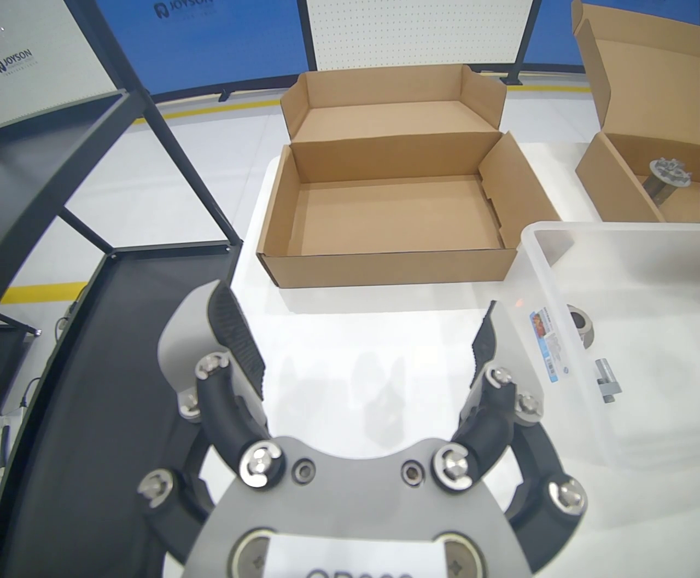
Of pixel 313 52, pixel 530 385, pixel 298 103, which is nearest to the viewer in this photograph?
pixel 530 385

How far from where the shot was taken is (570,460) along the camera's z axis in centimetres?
20.7

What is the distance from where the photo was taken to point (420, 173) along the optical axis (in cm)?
41.2

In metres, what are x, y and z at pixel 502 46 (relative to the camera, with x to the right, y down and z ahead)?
(0.797, -1.239, 1.220)

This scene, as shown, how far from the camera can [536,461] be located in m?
0.072

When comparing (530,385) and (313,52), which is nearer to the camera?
(530,385)

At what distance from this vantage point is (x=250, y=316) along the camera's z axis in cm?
30.9

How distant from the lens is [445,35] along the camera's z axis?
1201mm

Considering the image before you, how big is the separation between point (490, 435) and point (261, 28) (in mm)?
2161

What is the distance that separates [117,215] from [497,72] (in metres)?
2.114

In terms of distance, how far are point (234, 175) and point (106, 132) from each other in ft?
3.781

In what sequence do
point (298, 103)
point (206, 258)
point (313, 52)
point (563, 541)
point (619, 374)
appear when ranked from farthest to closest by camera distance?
point (313, 52)
point (206, 258)
point (298, 103)
point (619, 374)
point (563, 541)

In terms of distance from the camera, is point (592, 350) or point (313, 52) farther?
point (313, 52)

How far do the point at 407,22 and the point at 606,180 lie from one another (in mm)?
1390

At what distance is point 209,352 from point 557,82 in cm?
260.7

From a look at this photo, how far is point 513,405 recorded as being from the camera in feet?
0.237

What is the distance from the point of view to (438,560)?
4.8 centimetres

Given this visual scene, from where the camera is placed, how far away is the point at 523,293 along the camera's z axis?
9.44 inches

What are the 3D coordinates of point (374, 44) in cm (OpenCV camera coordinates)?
(14.2, -120.2, 121.4)

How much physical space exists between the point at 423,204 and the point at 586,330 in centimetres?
25.1

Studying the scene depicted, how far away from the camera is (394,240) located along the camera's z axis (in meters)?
0.356

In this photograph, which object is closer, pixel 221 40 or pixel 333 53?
pixel 333 53

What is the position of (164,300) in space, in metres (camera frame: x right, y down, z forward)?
(-0.400, 0.022, 0.567)
